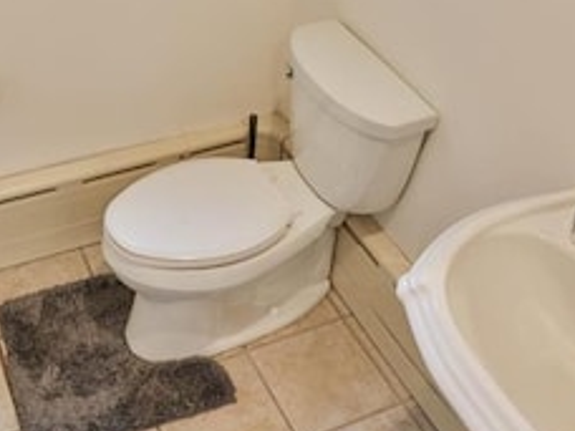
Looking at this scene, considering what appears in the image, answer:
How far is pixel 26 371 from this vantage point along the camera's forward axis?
196 cm

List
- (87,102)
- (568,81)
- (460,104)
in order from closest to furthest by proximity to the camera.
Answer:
1. (568,81)
2. (460,104)
3. (87,102)

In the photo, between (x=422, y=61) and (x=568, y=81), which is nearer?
(x=568, y=81)

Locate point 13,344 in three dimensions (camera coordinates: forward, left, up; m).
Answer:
(2.02, 0.68, -0.31)

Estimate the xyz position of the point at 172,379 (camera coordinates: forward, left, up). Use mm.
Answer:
(1979, 277, -386)

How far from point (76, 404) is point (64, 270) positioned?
445mm

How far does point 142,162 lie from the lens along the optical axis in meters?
2.22

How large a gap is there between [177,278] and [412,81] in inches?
26.1

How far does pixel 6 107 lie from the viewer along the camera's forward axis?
6.46ft

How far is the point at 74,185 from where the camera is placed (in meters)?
2.15

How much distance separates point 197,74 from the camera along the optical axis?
218 cm

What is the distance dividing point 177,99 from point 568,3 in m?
1.14

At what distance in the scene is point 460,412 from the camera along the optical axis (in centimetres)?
109

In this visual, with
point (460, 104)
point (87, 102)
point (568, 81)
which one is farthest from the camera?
point (87, 102)

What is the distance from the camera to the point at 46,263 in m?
2.24

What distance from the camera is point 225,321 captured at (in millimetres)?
2048

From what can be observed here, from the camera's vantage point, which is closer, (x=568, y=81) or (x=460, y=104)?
(x=568, y=81)

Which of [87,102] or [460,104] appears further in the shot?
[87,102]

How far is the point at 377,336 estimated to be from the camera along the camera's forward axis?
209 centimetres

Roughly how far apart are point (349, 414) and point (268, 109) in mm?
889

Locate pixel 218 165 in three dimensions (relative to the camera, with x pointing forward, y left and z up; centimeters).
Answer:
(203, 18, 13)

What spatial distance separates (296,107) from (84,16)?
1.81 ft

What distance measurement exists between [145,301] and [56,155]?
482 mm
